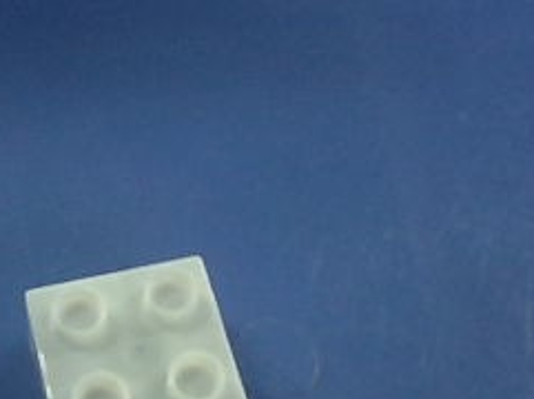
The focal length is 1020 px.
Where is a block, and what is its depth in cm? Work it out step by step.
Position in the image: (134, 346)
Opposite edges: (46, 394), (231, 356)
Span in the image = sqrt((231 - 46)^2 + (394 - 356)^2) = 189 px
True span ≈ 3.1 cm
Depth = focal length * true span / span in the image = 1020 * 3.1 / 189 = 16.7 cm
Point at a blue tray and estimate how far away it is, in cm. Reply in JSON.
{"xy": [488, 63], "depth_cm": 23.7}
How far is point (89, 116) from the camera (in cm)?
22.1
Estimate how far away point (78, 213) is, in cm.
20.8
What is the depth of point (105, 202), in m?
0.209
